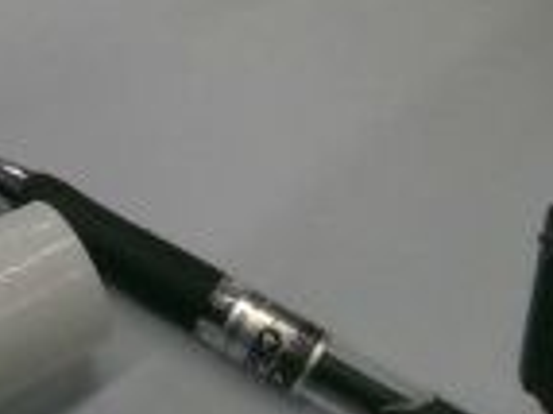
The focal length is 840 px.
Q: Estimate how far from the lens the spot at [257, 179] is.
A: 17 cm
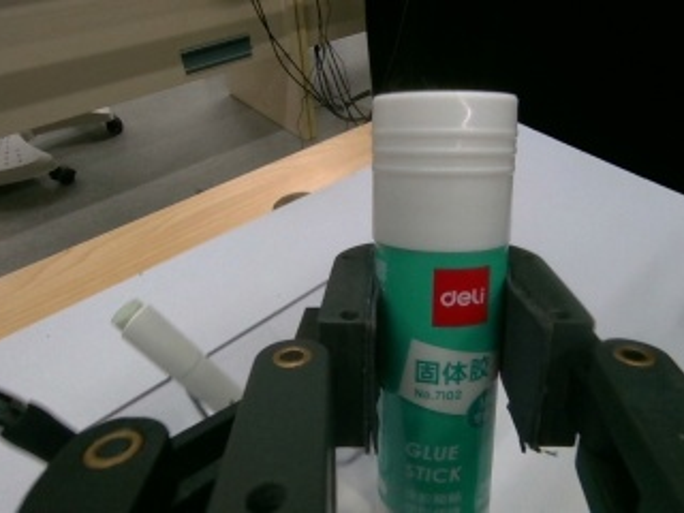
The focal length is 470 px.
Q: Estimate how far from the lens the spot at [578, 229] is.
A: 36 cm
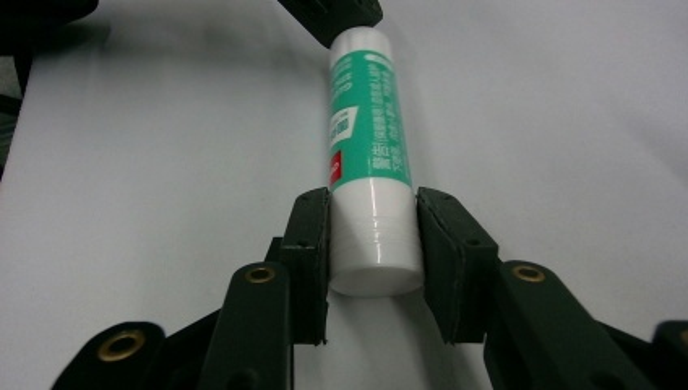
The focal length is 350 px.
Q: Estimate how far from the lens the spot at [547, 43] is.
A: 16 cm
